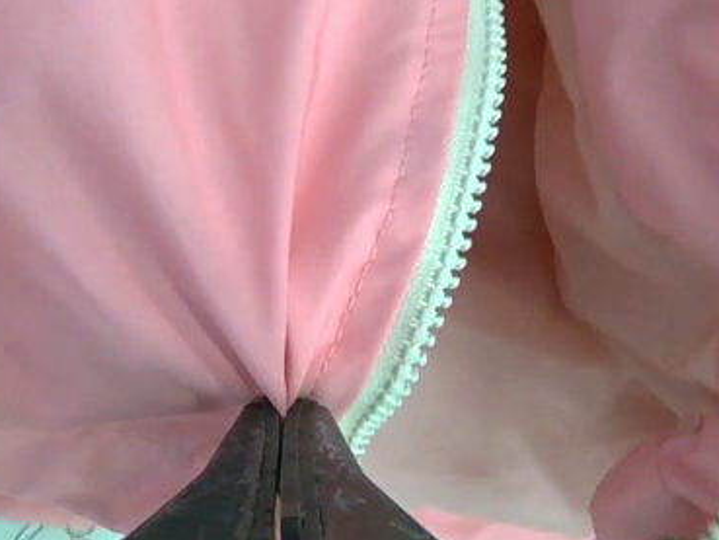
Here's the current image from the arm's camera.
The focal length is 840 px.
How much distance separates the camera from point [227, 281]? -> around 14 cm
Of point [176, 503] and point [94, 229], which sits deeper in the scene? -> point [94, 229]
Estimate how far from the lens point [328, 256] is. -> around 14 cm
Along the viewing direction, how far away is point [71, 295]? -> around 15 cm
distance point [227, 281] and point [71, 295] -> around 3 cm
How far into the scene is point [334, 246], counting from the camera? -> around 14 cm
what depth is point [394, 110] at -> around 15 cm
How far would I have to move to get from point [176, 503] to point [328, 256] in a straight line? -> around 6 cm
